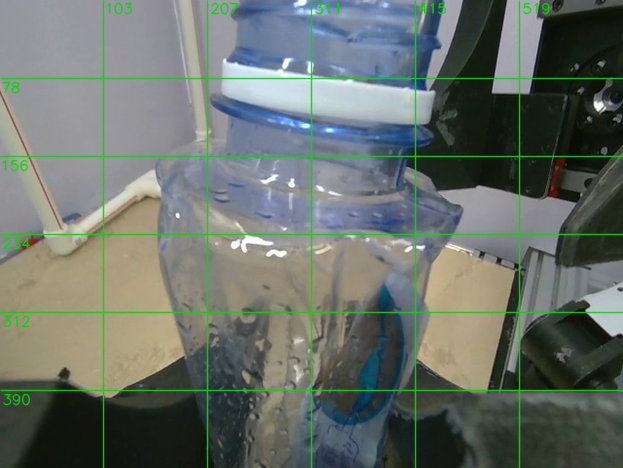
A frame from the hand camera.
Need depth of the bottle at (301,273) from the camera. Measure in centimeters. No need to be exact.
8 cm or so.
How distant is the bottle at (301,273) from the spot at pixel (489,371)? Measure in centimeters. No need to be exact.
Straight line: 53 cm.
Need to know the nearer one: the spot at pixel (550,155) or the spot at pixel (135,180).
That would be the spot at pixel (550,155).
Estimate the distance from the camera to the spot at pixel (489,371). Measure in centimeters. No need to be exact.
About 53 cm.
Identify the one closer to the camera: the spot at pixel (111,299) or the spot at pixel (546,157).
Pretty sure it's the spot at pixel (546,157).
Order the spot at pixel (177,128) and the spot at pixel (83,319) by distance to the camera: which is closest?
The spot at pixel (83,319) is closer.
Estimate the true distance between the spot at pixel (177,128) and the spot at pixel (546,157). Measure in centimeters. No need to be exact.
Approximately 83 cm.
